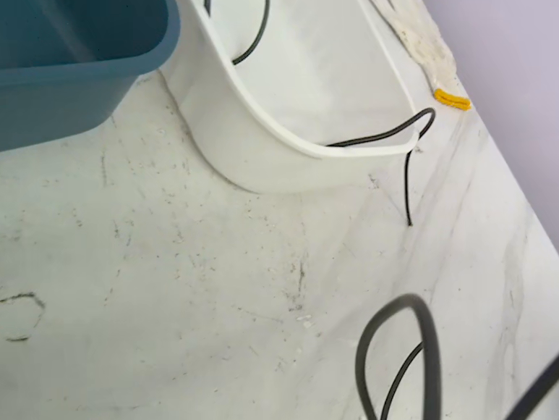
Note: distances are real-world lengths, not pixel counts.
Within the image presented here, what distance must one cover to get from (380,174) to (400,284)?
100 mm

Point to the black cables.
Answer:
(436, 381)

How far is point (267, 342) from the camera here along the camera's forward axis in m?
0.279

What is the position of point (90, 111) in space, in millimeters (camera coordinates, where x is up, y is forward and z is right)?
(39, 265, -80)

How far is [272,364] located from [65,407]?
96 millimetres

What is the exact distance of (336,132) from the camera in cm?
40.9

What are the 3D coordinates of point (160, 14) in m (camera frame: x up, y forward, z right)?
(0.085, 0.273, -0.050)

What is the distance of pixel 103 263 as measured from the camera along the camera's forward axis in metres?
0.259

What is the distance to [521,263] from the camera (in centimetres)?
49.3

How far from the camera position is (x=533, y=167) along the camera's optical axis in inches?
25.49

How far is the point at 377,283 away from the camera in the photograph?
0.351 m

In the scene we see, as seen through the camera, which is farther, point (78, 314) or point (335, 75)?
point (335, 75)

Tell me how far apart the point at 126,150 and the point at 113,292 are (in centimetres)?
7.9

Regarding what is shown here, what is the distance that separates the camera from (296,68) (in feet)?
1.397

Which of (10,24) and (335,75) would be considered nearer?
(10,24)

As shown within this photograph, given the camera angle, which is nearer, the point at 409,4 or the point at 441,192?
the point at 441,192

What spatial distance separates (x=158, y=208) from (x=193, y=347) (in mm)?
74

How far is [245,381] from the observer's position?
0.261 m
